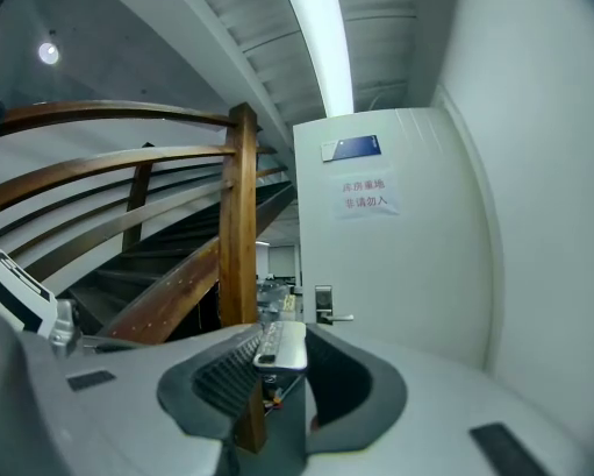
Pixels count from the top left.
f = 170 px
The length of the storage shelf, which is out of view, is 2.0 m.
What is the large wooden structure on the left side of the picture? A staircase with railings
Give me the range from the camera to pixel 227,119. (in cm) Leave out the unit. 84.6
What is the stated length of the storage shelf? The stated length of the storage shelf is 2.0 m.
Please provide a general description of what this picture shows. The picture shows an indoor area with a wooden staircase on the left and a white door with signs on the right, viewed from behind a gripper holding a small pale object.
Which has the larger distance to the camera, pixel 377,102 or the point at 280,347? pixel 377,102
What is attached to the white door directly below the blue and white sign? A paper notice with red writing is attached below the sign.
